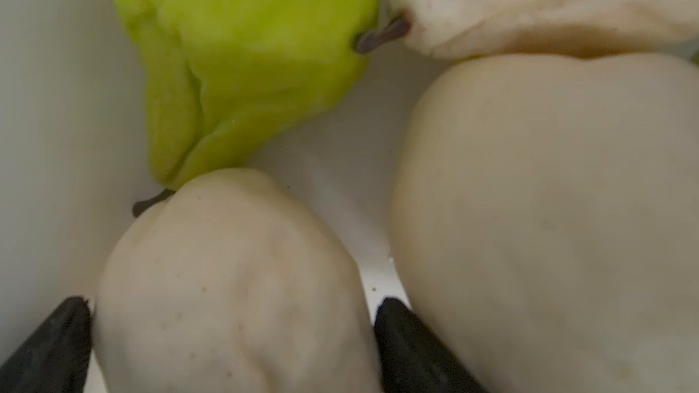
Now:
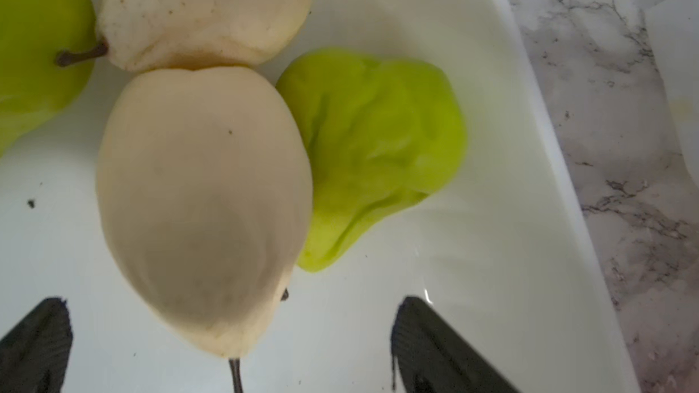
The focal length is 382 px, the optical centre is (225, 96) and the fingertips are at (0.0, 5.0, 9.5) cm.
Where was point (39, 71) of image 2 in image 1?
[324, 57]
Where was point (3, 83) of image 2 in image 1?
[281, 70]
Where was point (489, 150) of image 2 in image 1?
out of view
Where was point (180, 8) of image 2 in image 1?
out of view
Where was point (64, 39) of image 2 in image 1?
[355, 14]
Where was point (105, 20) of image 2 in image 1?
out of view
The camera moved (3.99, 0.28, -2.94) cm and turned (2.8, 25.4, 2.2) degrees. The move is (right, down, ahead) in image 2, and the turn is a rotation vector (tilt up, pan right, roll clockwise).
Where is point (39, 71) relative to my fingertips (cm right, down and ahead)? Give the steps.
Match in image 1: (324, 57)
Lens distortion: small
Corrected for the turn = (324, 57) rotated by (-2.8, -25.4, -2.2) degrees = (150, 76)
Shift in x = 150 − 39 = 111 px
Pixels from centre = 150 − 225 = -75 px
Depth = (focal length × move right − pixels from centre × move ahead) ÷ shift = (382 × 3.99 − (-75) × (-2.94)) ÷ 111 = (1524.18 − 220.5) ÷ 111 = 1303.68 ÷ 111 = 11.7 cm
Right of the camera = (x − centre x) × depth ÷ focal length = (39 − 225) × 11.7 ÷ 382 = -5.7 cm
Down from the camera = (y − centre y) × depth ÷ focal length = (71 − 96) × 11.7 ÷ 382 = -0.8 cm
Offset = (right, down, depth) − fingertips = (-5.7, -0.8, 11.7) − (0.0, 5.0, 9.5) = (-5.7, -5.8, 2.2) cm
Between the fingers? no
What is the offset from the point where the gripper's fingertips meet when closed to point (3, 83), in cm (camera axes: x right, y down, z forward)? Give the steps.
Match in image 1: (281, 70)
Lens distortion: small
Corrected for the turn = (281, 70) rotated by (-2.8, -25.4, -2.2) degrees = (107, 90)
Shift in x = 107 − 3 = 104 px
Pixels from centre = 107 − 225 = -118 px
Depth = (focal length × move right − pixels from centre × move ahead) ÷ shift = (382 × 3.99 − (-118) × (-2.94)) ÷ 104 = (1524.18 − 346.92) ÷ 104 = 1177.26 ÷ 104 = 11.3 cm
Right of the camera = (x − centre x) × depth ÷ focal length = (3 − 225) × 11.3 ÷ 382 = -6.6 cm
Down from the camera = (y − centre y) × depth ÷ focal length = (83 − 96) × 11.3 ÷ 382 = -0.4 cm
Offset = (right, down, depth) − fingertips = (-6.6, -0.4, 11.3) − (0.0, 5.0, 9.5) = (-6.6, -5.4, 1.8) cm
Between the fingers? no
